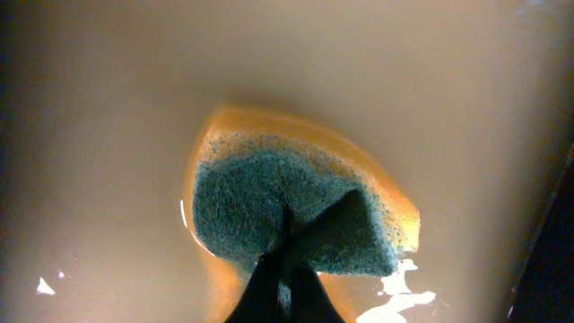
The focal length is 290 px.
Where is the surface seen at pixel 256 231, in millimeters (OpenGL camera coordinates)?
(-11, -23, -98)

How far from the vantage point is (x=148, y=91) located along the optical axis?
0.09 metres

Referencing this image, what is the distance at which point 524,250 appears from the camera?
10.9 centimetres

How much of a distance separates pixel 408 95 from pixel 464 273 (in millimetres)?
71

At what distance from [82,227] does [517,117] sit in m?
0.15

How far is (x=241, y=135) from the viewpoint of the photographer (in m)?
0.09

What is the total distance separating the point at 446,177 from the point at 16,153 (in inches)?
5.39

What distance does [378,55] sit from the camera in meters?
0.09

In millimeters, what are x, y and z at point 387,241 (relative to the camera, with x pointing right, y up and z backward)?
(33, -27, -99)

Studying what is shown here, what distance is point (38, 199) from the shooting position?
0.09 m

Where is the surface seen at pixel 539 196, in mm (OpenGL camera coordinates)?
(92, -13, -105)

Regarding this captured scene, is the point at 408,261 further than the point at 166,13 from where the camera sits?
Yes

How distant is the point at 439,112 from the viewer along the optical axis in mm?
95

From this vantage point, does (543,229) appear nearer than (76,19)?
No

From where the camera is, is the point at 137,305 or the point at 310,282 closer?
the point at 310,282

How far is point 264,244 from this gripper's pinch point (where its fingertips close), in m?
0.01

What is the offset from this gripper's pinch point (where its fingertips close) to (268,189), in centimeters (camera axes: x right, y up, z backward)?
(-0.6, 2.5, -0.1)

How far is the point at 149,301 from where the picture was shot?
101 mm

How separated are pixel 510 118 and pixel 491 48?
0.083ft

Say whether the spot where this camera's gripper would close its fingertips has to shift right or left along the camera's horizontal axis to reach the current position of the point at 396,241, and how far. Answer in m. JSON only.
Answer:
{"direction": "right", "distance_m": 0.038}

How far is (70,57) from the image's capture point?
82 mm

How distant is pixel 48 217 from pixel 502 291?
0.16 m

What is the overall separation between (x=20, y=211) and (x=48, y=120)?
30 millimetres

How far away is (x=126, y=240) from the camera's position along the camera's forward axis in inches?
3.77
